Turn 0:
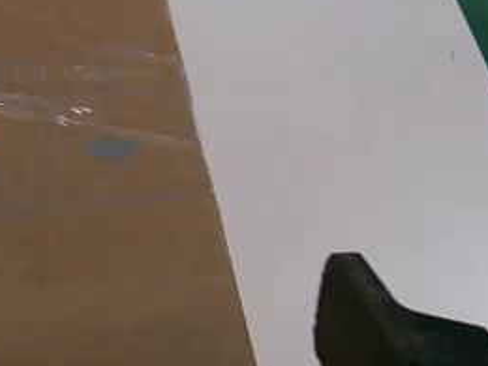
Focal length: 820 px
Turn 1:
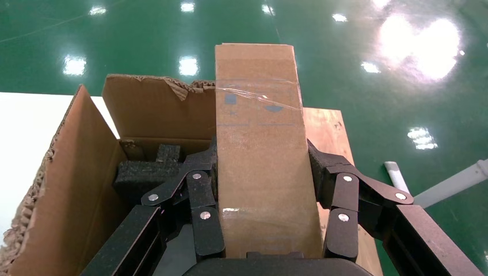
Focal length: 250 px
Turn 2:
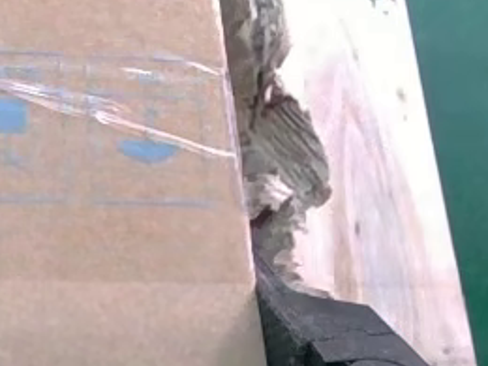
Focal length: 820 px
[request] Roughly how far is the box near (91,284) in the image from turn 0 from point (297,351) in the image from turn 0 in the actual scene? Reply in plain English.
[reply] Just about 8.1 inches.
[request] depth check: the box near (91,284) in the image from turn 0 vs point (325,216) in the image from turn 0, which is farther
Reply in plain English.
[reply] Point (325,216) in the image from turn 0 is further.
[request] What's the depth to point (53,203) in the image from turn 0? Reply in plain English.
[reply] Maybe 6.4 inches.
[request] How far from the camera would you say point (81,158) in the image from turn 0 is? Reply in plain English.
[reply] Approximately 6.7 inches.
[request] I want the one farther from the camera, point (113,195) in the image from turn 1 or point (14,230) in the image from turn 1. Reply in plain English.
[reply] Point (113,195) in the image from turn 1 is the farther one.
